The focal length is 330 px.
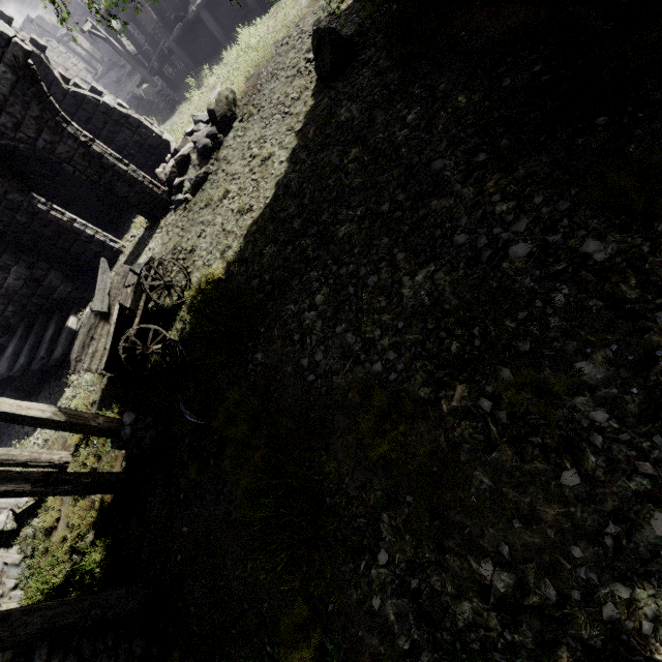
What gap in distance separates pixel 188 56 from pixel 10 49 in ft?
51.2

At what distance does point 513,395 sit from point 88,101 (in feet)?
51.9

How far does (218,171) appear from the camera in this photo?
10656mm

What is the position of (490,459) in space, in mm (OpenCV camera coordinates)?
(1648, 1328, 3414)

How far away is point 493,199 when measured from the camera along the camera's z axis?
4.56m

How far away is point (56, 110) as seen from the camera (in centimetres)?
921

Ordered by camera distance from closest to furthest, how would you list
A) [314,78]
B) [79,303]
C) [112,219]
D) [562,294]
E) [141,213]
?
[562,294] < [314,78] < [141,213] < [79,303] < [112,219]

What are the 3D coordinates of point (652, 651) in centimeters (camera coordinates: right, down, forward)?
(229, 228, 236)

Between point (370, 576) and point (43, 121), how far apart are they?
13.3m

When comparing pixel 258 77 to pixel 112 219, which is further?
pixel 112 219

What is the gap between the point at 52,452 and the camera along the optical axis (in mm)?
8719

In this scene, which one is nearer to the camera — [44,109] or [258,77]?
[44,109]

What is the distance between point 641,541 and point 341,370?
3.46 meters

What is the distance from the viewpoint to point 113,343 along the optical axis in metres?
7.34

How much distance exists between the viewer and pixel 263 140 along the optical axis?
9719 millimetres

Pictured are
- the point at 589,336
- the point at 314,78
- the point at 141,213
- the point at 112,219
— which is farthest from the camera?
the point at 112,219

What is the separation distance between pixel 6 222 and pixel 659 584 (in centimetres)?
1663

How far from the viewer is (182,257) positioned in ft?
31.5

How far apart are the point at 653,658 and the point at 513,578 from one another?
0.90 metres

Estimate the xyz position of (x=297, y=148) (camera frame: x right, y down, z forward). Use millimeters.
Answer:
(-852, -4628, 8391)

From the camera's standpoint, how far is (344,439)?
452 centimetres

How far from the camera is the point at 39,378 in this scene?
38.9 feet

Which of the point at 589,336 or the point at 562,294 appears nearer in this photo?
the point at 589,336
